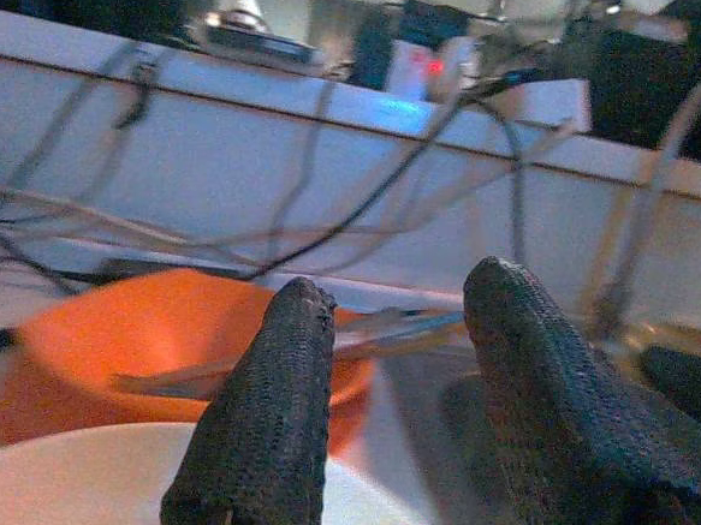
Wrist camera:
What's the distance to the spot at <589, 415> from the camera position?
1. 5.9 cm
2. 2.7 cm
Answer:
1
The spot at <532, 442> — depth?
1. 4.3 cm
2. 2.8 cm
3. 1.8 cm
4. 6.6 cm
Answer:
4
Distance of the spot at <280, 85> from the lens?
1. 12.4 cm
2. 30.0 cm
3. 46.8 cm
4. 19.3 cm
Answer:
3
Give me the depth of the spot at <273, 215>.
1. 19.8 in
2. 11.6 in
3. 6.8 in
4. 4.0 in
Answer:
1
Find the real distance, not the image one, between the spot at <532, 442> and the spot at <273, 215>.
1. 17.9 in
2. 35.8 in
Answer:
1
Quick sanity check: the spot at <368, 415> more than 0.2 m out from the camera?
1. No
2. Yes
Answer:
2
